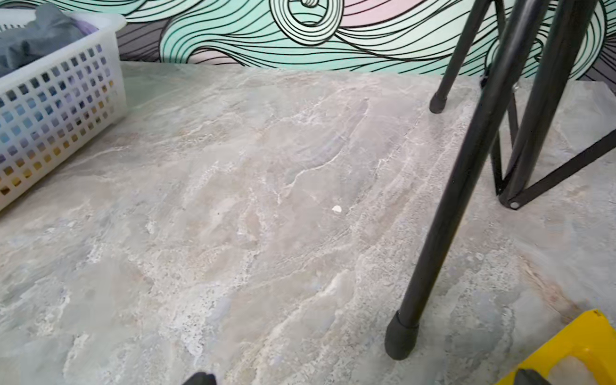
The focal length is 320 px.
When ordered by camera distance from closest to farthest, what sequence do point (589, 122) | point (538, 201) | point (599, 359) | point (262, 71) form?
point (599, 359)
point (538, 201)
point (589, 122)
point (262, 71)

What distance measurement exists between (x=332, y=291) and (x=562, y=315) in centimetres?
15.1

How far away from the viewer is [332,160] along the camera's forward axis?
1.076 feet

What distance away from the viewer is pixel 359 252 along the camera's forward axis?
249 millimetres

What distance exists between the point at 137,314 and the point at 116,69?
0.927ft

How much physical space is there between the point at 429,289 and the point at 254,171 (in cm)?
21.2

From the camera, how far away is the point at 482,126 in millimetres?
121

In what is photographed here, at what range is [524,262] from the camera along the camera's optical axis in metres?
0.217

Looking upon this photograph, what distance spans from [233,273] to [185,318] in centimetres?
3.8

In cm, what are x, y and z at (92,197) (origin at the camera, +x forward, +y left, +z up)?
(32.6, 19.4, -0.1)

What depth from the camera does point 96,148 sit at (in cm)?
38.4

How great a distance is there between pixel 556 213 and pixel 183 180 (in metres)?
0.338

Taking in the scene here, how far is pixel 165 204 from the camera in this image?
31.1cm

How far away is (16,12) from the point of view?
1.398 feet

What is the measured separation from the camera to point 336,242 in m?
0.258

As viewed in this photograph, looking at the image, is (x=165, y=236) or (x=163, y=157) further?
(x=163, y=157)

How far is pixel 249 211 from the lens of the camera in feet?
0.964

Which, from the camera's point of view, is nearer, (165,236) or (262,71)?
(165,236)

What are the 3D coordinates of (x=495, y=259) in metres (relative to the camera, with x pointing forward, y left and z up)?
(0.221, -0.138, -0.046)

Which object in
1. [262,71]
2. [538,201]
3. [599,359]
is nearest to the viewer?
[599,359]

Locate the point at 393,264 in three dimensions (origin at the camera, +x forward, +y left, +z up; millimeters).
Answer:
(237, -65, -49)

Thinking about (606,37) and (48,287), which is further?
(606,37)

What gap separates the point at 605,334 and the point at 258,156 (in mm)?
306
